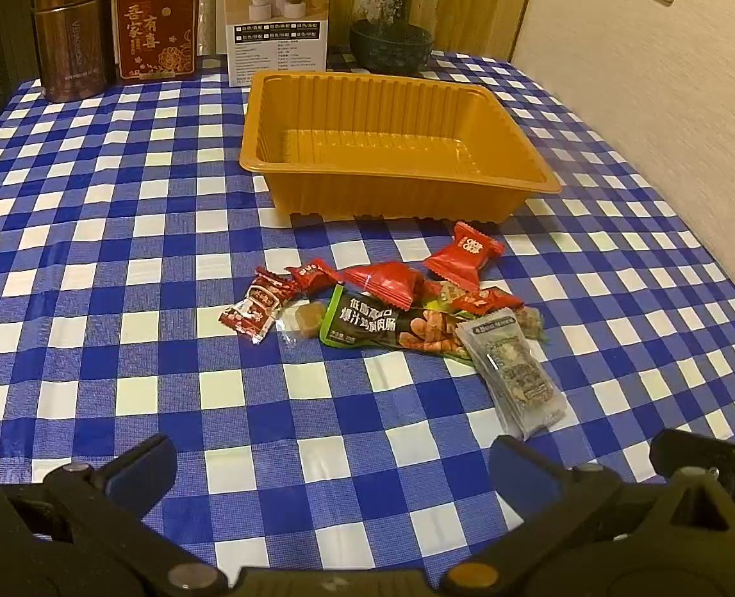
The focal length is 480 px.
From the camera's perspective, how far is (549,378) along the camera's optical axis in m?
0.304

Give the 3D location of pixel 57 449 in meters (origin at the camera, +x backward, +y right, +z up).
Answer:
(-0.235, -0.187, -0.090)

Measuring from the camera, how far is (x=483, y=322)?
32.1 centimetres

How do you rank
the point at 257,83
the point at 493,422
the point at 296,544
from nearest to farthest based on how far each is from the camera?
the point at 296,544 → the point at 493,422 → the point at 257,83

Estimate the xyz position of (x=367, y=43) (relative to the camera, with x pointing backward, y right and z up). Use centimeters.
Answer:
(-63.4, 0.5, 37.6)

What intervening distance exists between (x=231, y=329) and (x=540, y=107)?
619mm

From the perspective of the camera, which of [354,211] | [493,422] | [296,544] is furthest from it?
[354,211]

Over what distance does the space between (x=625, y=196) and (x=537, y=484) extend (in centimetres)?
56.1

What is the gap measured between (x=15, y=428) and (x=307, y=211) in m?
0.292

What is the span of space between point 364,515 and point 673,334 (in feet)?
1.107

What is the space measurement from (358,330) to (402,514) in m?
0.126

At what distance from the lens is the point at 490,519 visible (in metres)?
0.256

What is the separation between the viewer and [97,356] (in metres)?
0.287

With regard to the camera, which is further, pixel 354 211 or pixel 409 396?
pixel 354 211

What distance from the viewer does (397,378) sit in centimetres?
31.7

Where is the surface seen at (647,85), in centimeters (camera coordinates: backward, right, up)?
(-54.8, 40.4, 30.6)

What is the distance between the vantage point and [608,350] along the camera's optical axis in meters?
0.361

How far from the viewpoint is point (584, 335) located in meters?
0.369

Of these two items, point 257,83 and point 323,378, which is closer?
point 323,378

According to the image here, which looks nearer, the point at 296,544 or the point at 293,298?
the point at 296,544

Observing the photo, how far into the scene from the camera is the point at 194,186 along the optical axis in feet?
1.404

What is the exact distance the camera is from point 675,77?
0.497 meters

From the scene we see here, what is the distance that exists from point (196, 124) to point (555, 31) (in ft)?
2.042
